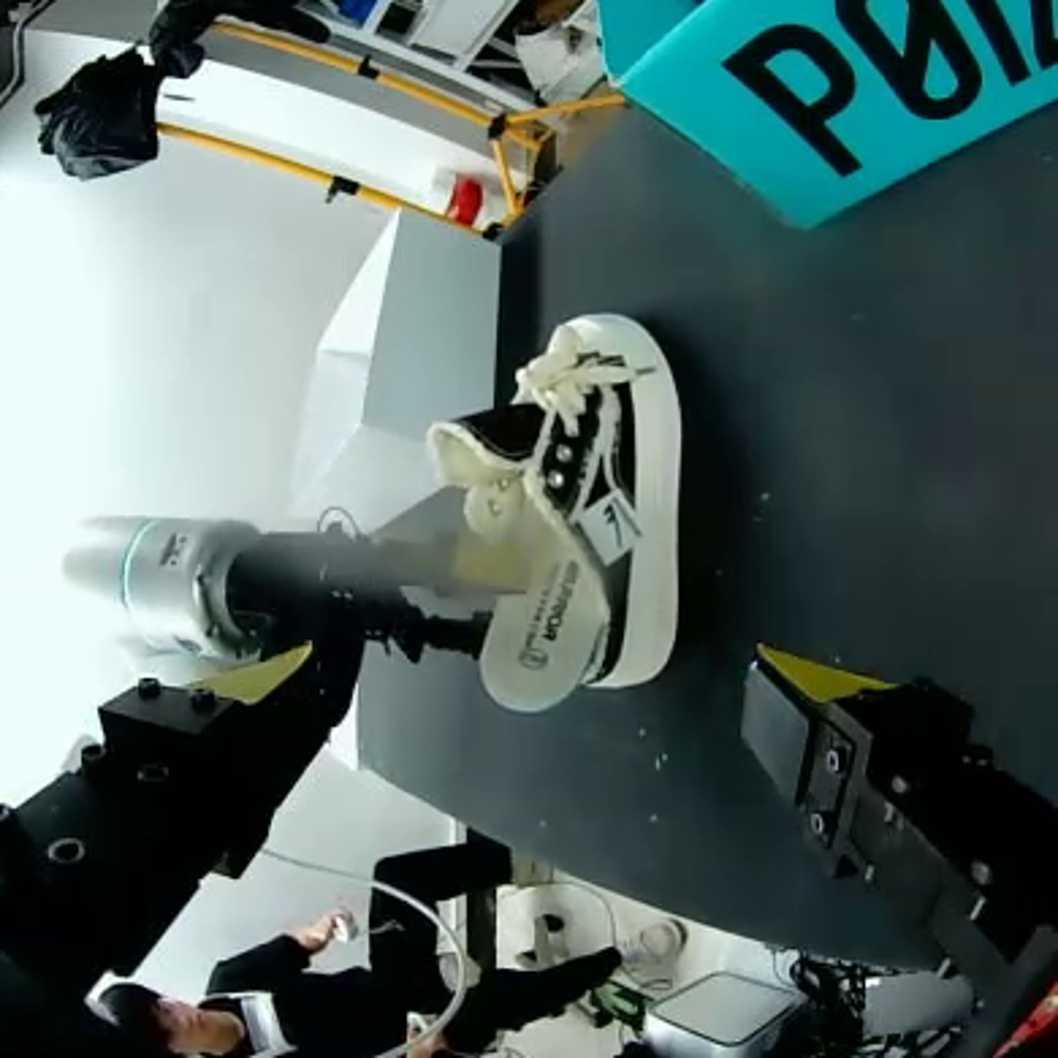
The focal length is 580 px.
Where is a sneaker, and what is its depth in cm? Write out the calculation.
Location: (571, 473)
Opposite edges: (539, 360), (614, 685)
Apparent span = √((614 − 539)² + (685 − 360)²) = 334 px
Actual span ≈ 19.2 cm
Depth = focal length × actual span ÷ apparent span = 580 × 19.2 ÷ 334 = 33.3 cm
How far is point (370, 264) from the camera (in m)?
0.692
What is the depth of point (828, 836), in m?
0.064
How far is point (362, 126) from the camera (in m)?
2.005
